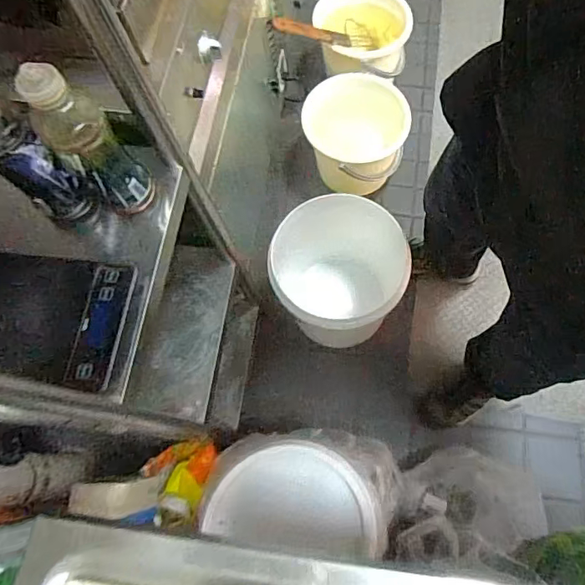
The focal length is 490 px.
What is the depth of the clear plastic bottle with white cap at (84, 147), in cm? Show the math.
Edges: (19, 67), (149, 205)
Physical size ≈ 21.7 cm
Apparent size = √((149 − 19)² + (205 − 67)²) = 190 px
Depth = focal length × physical size ÷ apparent size = 490 × 21.7 ÷ 190 = 56.0 cm
